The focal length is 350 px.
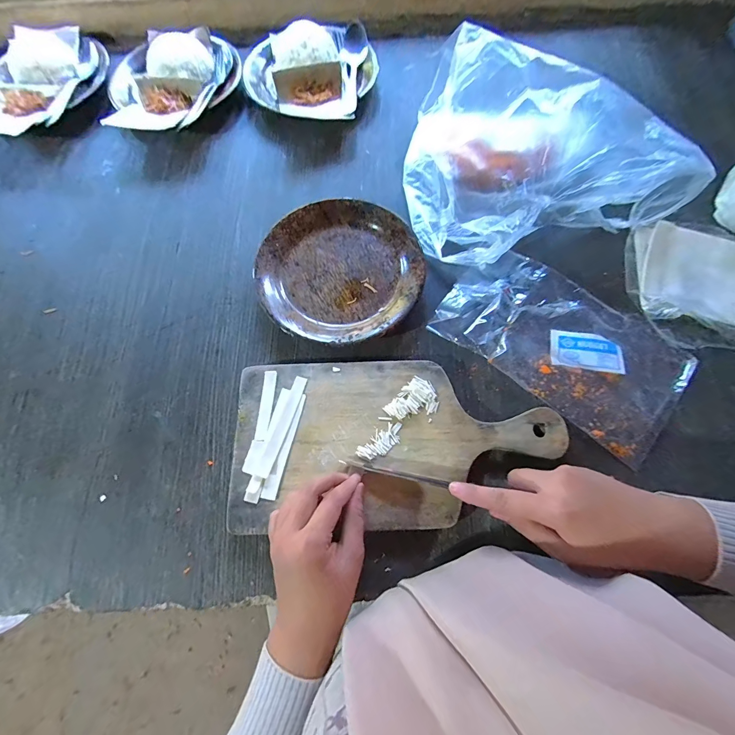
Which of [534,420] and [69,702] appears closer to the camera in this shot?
[534,420]

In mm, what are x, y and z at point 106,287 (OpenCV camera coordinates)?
(-312, -96, 418)

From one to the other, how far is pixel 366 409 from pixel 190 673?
1303 millimetres

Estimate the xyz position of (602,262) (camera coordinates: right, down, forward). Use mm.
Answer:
(276, -123, 411)

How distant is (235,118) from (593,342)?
55.2 centimetres

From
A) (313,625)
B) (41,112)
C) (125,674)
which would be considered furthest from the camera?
(125,674)

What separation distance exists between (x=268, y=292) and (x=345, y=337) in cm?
10.2

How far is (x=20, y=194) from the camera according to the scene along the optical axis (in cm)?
47.9

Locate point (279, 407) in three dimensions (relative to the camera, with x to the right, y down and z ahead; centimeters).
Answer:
(-8.8, 4.0, 34.7)

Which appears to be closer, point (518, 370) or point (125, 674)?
point (518, 370)

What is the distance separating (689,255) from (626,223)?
2.92 inches

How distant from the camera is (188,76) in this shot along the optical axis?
491 mm

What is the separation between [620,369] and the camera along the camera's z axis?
35.7 centimetres

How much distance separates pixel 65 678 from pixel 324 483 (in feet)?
4.88

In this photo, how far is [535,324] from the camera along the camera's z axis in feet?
1.25

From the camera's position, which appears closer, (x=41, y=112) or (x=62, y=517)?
(x=62, y=517)

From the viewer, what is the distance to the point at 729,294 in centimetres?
38.4

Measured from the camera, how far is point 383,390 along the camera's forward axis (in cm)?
35.1

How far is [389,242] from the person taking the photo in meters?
0.41

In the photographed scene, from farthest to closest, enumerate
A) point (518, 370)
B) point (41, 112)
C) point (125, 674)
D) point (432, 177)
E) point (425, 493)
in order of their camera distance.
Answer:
point (125, 674) → point (41, 112) → point (432, 177) → point (518, 370) → point (425, 493)

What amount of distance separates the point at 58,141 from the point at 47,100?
0.07m

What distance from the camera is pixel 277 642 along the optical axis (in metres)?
0.27

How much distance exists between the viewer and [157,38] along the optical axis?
0.51 meters
